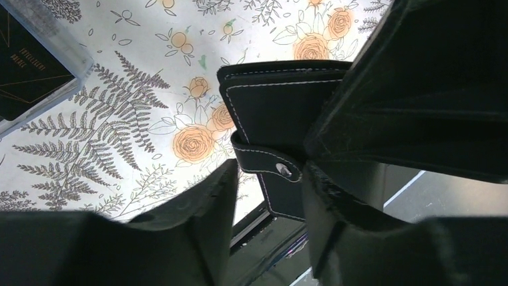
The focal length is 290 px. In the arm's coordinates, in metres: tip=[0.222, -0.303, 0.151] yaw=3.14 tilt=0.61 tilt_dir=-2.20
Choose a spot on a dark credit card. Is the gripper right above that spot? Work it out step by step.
Dark credit card: at (22, 73)
Spot straight below the gripper: (268, 164)
Offset right in the image: about -0.123 m
Offset up in the image: about 0.040 m
Image right, in the arm's axes = (cos(yaw), sin(yaw)) = (cos(3.14), sin(3.14)) = (-1.000, 0.002)
Image up, in the arm's axes = (-sin(yaw), cos(yaw)) = (-0.002, -1.000)
Move = offset right * image right + offset up * image up = -0.123 * (-1.000, 0.002) + 0.040 * (-0.002, -1.000) = (0.123, -0.040) m
New position = tip + move = (0.222, -0.303) + (0.123, -0.040) = (0.345, -0.343) m
Distance to move = sqrt(0.123^2 + (-0.040)^2) = 0.129 m
Lined up (within 0.02 m)? 0.129 >= 0.02, so no
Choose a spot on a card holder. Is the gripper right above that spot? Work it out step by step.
Card holder: at (282, 99)
Spot straight below the gripper: (268, 164)
Offset right in the image: about 0.003 m
Offset up in the image: about 0.038 m
Image right, in the arm's axes = (cos(yaw), sin(yaw)) = (cos(3.14), sin(3.14)) = (-1.000, 0.002)
Image up, in the arm's axes = (-sin(yaw), cos(yaw)) = (-0.002, -1.000)
Move = offset right * image right + offset up * image up = 0.003 * (-1.000, 0.002) + 0.038 * (-0.002, -1.000) = (-0.003, -0.038) m
New position = tip + move = (0.222, -0.303) + (-0.003, -0.038) = (0.219, -0.341) m
Distance to move = sqrt((-0.003)^2 + (-0.038)^2) = 0.038 m
Lined up (within 0.02 m)? 0.038 >= 0.02, so no
